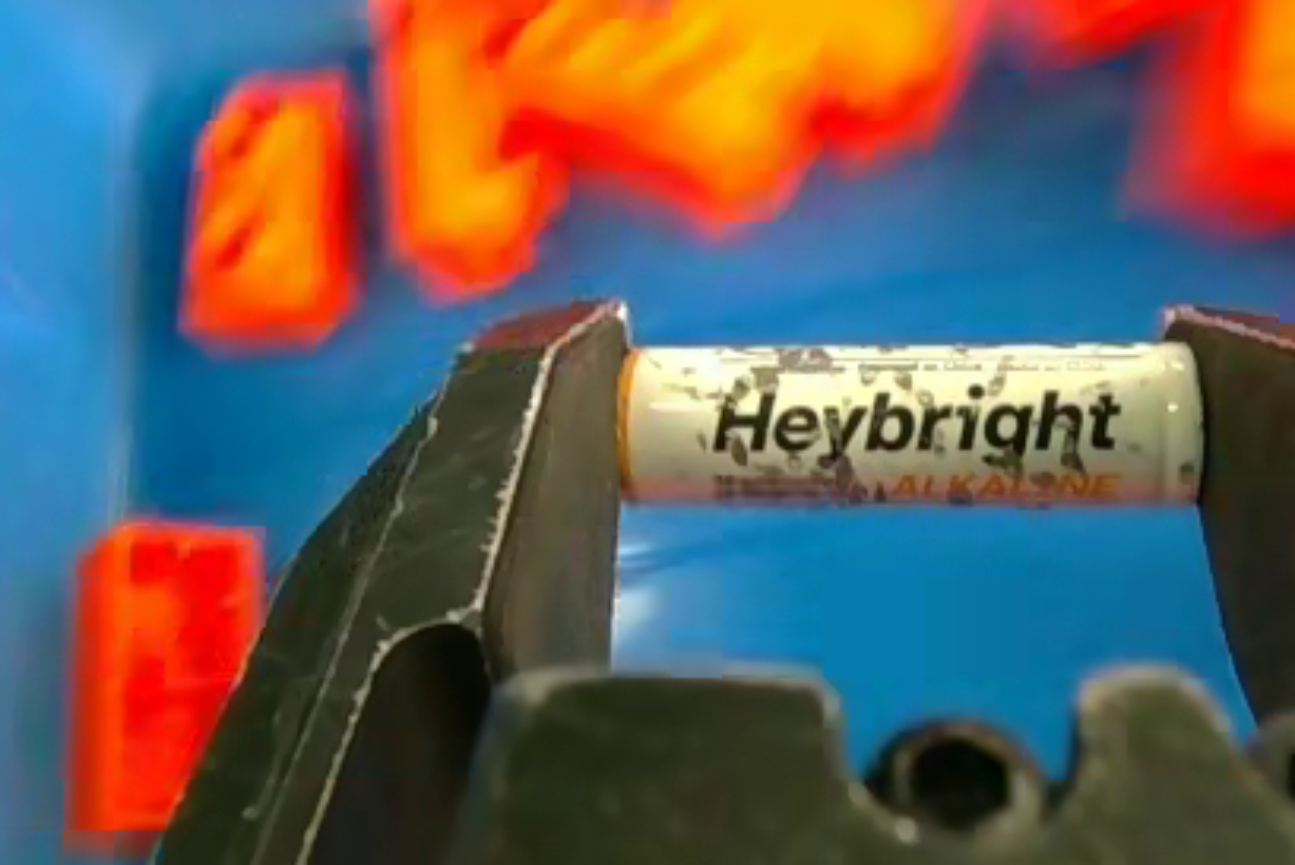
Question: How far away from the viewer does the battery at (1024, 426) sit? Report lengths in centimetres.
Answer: 9.7

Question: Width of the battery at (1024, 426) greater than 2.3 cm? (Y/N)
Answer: N

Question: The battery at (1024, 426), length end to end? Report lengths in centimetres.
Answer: 4.6

